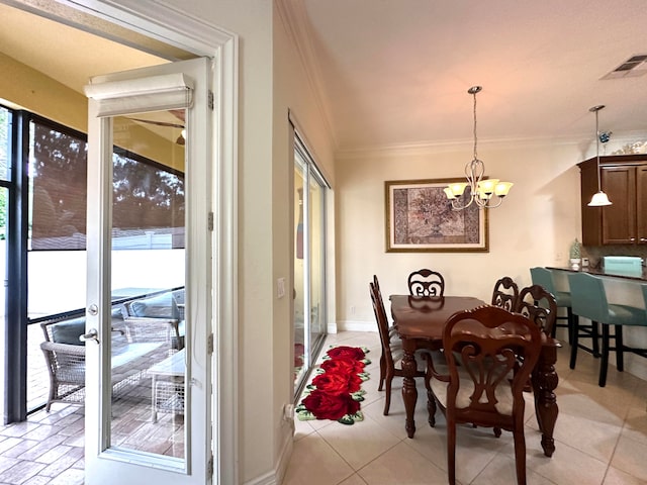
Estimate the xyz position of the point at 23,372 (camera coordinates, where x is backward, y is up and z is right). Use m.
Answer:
(-2.05, -0.98, -2.26)

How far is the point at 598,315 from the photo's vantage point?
8.52ft

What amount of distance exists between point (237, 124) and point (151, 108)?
18.8 inches

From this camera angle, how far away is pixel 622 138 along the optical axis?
3736 mm

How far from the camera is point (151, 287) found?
1558 mm

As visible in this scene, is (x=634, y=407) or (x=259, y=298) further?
(x=634, y=407)

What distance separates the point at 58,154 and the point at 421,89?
331 cm

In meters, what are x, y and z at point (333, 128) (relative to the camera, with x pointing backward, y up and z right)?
(-3.58, 1.50, 0.13)

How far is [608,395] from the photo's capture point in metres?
2.38

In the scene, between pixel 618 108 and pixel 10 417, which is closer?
pixel 10 417

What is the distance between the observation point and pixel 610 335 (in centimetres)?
269

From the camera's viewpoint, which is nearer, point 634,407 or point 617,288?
point 634,407

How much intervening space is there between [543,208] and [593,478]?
11.1 feet

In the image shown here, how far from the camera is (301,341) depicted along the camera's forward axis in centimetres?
296

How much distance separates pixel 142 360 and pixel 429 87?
3.19 metres

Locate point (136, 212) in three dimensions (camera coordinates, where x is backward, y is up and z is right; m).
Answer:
(-1.54, 0.17, -1.06)

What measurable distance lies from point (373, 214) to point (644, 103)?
10.5 ft

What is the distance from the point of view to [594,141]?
3.80m

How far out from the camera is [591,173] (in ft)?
11.8

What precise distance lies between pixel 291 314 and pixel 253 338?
45 cm

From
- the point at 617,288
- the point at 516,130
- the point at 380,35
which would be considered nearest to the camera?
the point at 380,35

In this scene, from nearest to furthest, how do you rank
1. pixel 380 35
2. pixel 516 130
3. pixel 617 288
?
pixel 380 35 < pixel 617 288 < pixel 516 130

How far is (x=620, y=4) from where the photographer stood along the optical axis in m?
1.71
